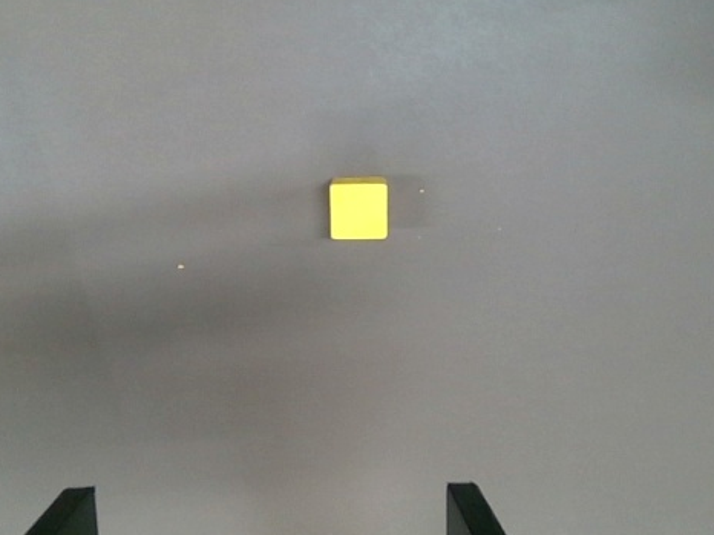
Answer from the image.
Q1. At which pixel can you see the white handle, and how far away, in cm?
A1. No white handle visible

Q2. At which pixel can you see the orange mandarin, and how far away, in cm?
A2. No orange mandarin in this image

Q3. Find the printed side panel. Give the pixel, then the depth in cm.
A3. Not visible

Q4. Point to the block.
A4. <357, 207>

